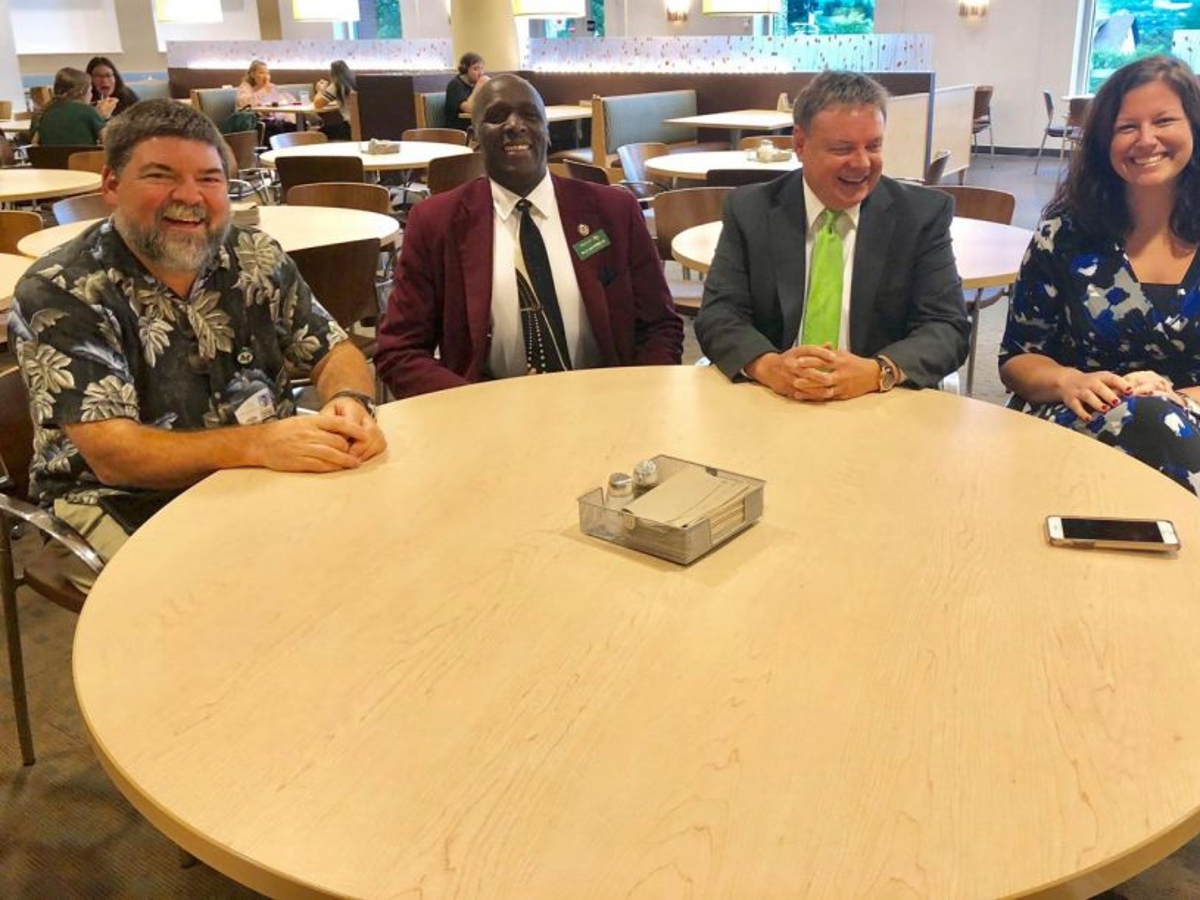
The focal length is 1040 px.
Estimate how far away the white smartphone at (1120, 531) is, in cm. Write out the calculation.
Edges: (1046, 531), (1178, 537)
Physical size across the line of sight ~ 16.7 cm
Size in pixels = sqrt((1178 - 1046)**2 + (537 - 531)**2) = 132 px
Distance = focal length * physical size / size in pixels = 1040 * 16.7 / 132 = 131.6 cm
